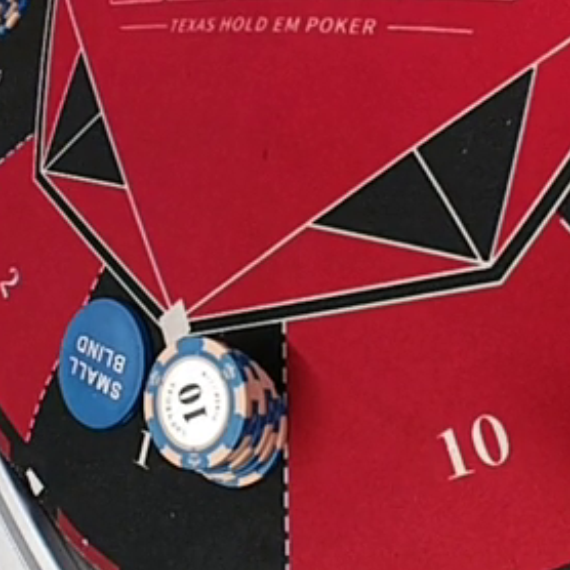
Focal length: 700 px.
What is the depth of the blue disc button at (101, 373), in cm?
25.9
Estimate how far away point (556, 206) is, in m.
0.177
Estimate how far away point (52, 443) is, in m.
0.261
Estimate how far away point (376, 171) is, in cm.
20.5
